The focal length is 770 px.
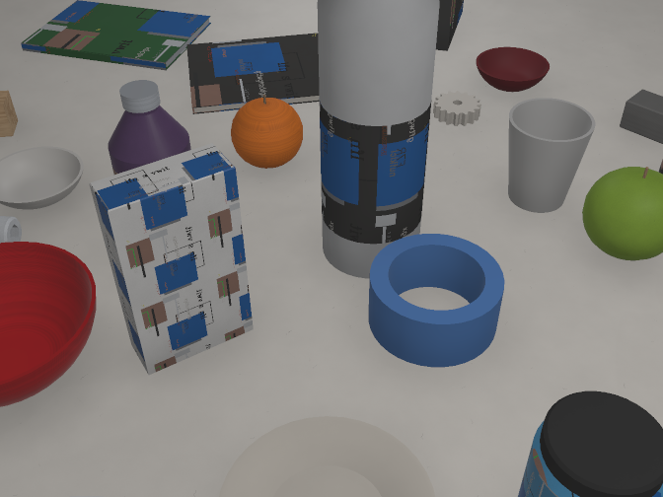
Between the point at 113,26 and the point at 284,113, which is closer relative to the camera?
the point at 284,113

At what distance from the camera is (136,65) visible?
98.0cm

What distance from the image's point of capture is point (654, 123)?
0.83 metres

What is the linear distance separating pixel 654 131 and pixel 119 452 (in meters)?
0.63

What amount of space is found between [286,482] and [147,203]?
8.19 inches

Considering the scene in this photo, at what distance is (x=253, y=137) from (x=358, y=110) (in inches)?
8.44

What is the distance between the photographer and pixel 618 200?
650 millimetres

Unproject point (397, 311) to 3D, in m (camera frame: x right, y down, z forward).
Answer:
(0.049, 0.047, 0.580)

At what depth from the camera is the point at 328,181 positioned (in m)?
0.64

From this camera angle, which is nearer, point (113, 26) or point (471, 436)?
point (471, 436)

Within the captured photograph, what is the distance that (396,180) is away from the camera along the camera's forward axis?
61.3cm

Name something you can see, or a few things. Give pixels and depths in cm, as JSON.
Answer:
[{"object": "bowl", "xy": [512, 68], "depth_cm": 95.2}, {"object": "jar", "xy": [592, 475], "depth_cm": 40.5}]

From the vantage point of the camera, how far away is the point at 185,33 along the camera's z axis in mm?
1029

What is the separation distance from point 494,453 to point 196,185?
0.28 metres

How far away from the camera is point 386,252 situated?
2.068 feet

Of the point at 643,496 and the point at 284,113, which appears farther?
the point at 284,113

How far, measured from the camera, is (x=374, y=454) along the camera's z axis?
52.7 centimetres

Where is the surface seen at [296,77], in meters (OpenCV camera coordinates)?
(-0.042, -0.207, 0.936)
